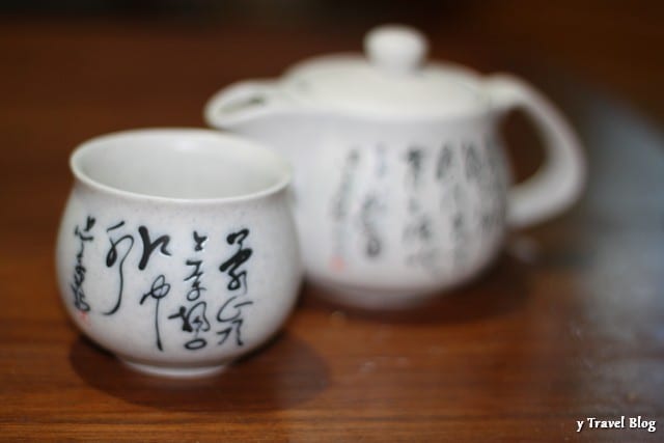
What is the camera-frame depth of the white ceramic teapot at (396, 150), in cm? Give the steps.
Edge pixels: (304, 274), (558, 109)
Actual size across the view ~ 10.7 cm
Size in pixels = sqrt((558 - 304)**2 + (274 - 109)**2) = 303 px
Focal length ~ 1490 px
Depth = focal length * actual size / size in pixels = 1490 * 10.7 / 303 = 52.6 cm
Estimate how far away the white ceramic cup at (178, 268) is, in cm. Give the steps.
Edge pixels: (180, 128), (180, 377)
Actual size across the view ~ 7.7 cm
Size in pixels = 377 - 128 = 249 px
Depth = focal length * actual size / size in pixels = 1490 * 7.7 / 249 = 46.1 cm
